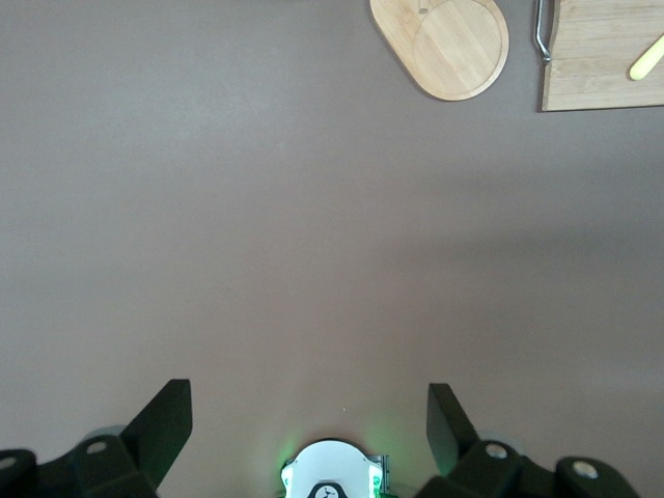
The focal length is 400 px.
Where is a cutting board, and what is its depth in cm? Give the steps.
Position in the image: (450, 44)
Endpoints: (394, 50), (507, 50)
Size in pixels = 507 - 394 = 113 px
Actual size ≈ 15.4 cm
Depth = focal length × actual size / size in pixels = 400 × 15.4 / 113 = 54.5 cm
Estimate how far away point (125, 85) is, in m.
0.577
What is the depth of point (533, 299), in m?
0.653
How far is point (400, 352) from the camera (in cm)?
68.5
